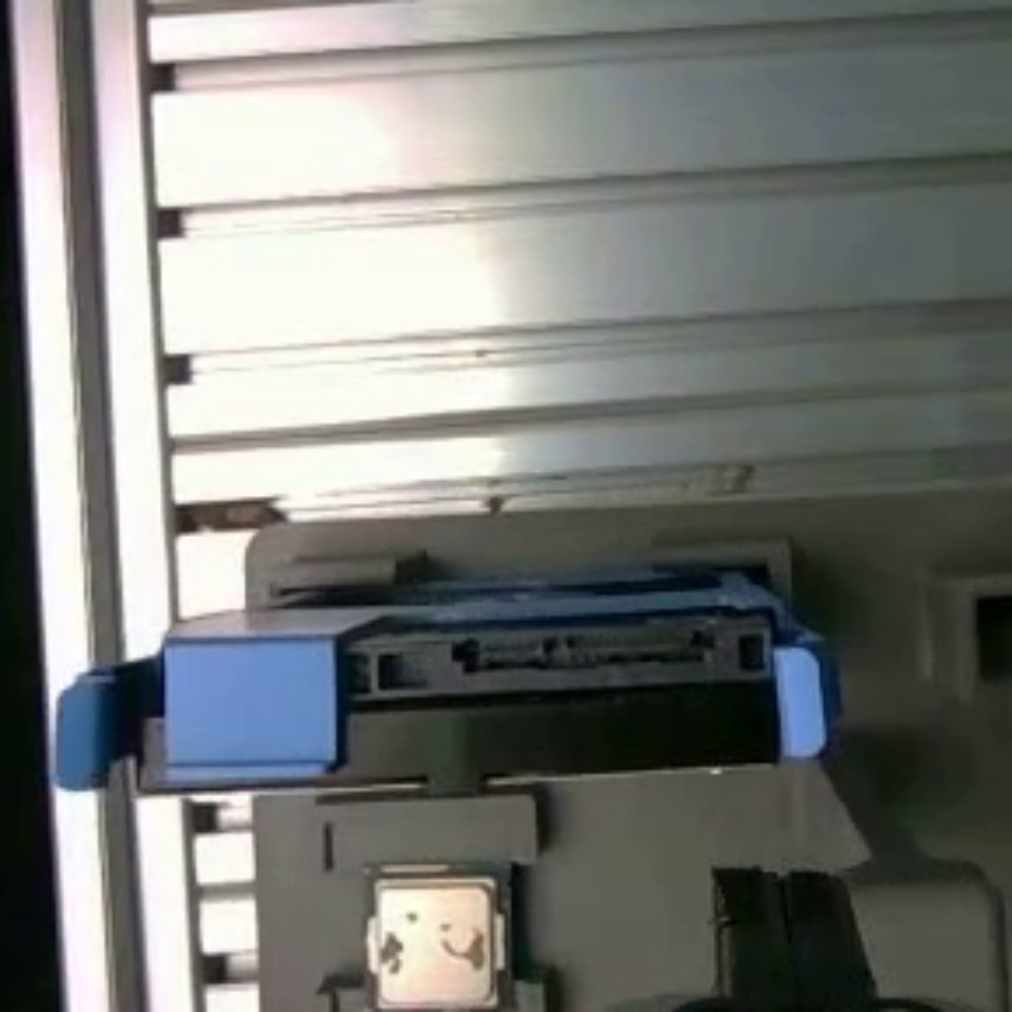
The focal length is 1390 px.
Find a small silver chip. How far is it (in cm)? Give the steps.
Location: (442, 936)
Edges: (369, 941), (506, 941)
Size in the image = 506 - 369 = 137 px
True size ≈ 3.4 cm
Depth = focal length * true size / size in the image = 1390 * 3.4 / 137 = 34.5 cm
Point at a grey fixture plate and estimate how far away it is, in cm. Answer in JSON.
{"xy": [985, 803], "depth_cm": 36.5}
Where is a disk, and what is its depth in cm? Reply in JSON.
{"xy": [534, 695], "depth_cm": 21.7}
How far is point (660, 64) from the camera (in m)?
0.378
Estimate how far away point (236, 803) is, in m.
0.368
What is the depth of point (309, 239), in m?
0.373
